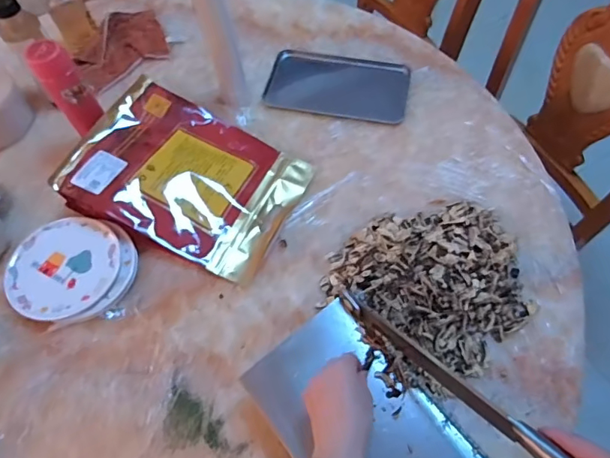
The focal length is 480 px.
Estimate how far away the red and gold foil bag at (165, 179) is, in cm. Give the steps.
Edge pixels: (88, 132), (277, 232)
Actual size ≈ 33.8 cm
Size in pixels = √((277 - 88)² + (232 - 132)²) = 214 px
Distance from the camera = focal length × actual size / size in pixels = 480 × 33.8 / 214 = 75.8 cm
